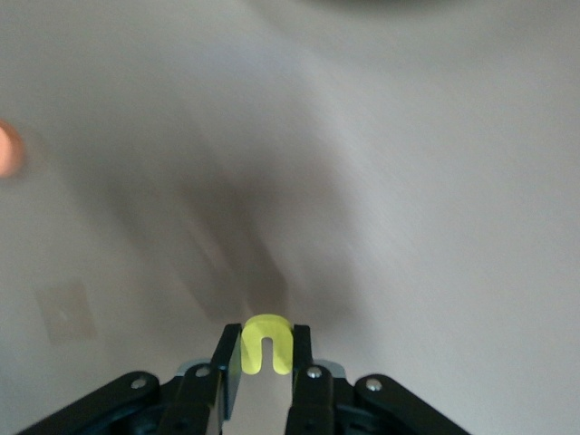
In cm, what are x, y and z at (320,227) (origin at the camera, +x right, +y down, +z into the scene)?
(1.3, 0.4, 16.5)

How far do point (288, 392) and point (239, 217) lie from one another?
0.093m

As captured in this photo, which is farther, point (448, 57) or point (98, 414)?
point (448, 57)

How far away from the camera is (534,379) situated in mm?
180

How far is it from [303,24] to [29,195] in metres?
0.146

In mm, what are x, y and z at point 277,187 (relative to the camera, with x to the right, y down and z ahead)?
(-7, -15, 162)

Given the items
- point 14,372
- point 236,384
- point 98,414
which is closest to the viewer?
point 98,414

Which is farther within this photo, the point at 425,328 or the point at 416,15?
the point at 425,328

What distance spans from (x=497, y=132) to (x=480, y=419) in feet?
0.482

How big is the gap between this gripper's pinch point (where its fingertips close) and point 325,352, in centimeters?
3.0

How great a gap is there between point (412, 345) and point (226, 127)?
140 millimetres

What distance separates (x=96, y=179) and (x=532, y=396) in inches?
9.56

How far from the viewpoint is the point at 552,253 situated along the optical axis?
0.171 metres

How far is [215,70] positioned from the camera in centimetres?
15.4

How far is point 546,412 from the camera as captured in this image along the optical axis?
0.183 m

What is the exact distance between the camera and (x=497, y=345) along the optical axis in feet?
0.580

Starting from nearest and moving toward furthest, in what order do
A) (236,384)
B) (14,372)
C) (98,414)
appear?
(98,414), (236,384), (14,372)

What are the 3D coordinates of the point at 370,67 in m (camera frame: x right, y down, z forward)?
(0.035, -0.068, 0.156)

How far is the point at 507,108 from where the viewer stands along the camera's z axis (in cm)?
16.0

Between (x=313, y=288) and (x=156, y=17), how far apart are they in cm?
14.0

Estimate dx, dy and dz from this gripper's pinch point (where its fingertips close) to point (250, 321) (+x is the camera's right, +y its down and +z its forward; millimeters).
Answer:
(-7, -17, -18)

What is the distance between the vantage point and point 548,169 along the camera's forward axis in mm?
165

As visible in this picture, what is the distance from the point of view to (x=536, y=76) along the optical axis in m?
0.158

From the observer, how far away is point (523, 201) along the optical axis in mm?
167

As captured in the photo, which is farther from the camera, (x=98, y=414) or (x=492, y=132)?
(x=492, y=132)

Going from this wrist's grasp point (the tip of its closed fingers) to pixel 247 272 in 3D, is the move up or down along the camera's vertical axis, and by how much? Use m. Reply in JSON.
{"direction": "up", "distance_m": 0.034}

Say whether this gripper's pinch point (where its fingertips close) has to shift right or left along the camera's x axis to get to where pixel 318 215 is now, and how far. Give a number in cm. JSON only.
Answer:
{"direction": "right", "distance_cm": 2.3}
